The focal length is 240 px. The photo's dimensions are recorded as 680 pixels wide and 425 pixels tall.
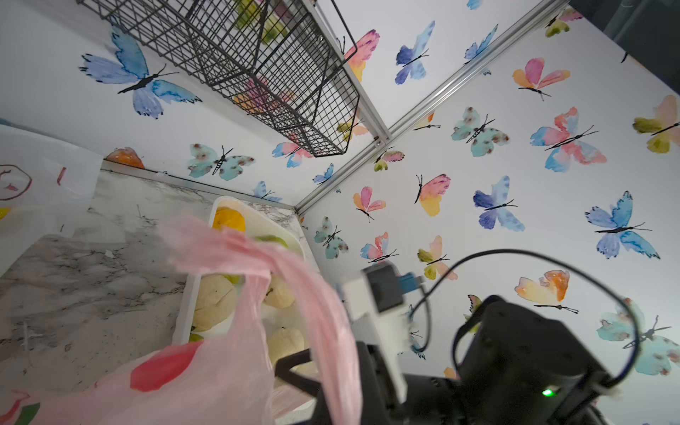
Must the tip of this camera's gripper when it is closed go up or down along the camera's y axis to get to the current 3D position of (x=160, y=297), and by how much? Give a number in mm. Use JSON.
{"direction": "down", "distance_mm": 63}

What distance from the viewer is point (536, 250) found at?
1.965 feet

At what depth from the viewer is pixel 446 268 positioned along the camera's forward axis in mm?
684

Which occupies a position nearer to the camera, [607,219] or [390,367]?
[390,367]

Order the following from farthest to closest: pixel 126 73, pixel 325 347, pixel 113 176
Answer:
pixel 113 176 → pixel 126 73 → pixel 325 347

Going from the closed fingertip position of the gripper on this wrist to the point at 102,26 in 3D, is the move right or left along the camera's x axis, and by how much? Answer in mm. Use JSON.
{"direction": "left", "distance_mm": 292}

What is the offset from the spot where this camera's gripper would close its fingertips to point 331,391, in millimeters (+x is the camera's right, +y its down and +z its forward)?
(-3, -4, -28)

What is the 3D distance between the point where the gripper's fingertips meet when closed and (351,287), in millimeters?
70

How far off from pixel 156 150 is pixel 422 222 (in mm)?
667

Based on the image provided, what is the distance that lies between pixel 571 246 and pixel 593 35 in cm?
49.2

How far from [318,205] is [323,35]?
559mm

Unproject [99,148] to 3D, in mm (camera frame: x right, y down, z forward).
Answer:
(-404, -106, 395)

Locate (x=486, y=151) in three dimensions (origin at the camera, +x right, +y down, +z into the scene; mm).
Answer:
(402, -170, 666)

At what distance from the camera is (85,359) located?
0.27m

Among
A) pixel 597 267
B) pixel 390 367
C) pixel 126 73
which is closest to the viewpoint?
pixel 390 367

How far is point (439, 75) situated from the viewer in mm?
676

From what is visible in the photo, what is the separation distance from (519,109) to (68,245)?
37.02 inches

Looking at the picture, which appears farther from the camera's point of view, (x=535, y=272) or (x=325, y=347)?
(x=535, y=272)

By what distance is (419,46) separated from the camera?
1.823ft

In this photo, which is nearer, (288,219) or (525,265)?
(525,265)

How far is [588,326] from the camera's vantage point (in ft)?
1.79

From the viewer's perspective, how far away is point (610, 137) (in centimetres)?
55.8

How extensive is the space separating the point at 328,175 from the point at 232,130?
37.5 centimetres

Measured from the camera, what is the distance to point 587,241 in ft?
1.83

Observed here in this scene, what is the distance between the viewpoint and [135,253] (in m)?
0.36

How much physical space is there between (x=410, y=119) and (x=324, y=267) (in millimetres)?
543

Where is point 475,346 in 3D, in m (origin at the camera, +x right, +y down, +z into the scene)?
(0.093, 0.085, 0.167)
